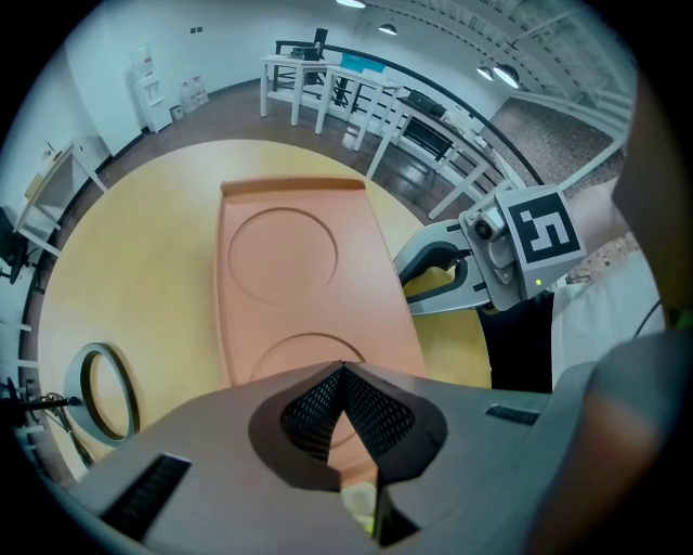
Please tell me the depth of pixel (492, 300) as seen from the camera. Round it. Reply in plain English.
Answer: About 14 centimeters.
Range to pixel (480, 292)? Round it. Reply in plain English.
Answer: It's roughly 15 centimeters from the lens.
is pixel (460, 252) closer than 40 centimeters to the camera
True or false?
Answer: true
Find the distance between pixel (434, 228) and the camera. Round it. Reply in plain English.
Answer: I'd estimate 17 centimeters.
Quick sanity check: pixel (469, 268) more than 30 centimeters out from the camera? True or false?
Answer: false
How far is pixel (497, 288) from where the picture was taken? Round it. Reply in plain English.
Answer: Estimated at 14 centimeters.
